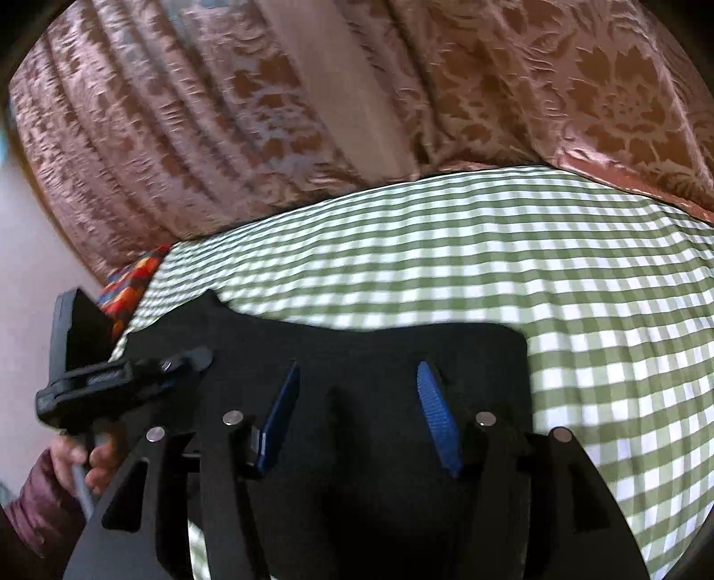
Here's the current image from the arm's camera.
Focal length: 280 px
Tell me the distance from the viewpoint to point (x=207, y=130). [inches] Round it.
~13 in

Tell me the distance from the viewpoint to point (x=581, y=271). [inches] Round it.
~7 in

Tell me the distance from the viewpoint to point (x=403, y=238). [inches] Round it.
~12 in

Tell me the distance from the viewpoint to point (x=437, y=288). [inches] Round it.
~9 in

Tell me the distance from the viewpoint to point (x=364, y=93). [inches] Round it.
~11 in

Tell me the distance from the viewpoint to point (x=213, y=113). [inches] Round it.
~12 in

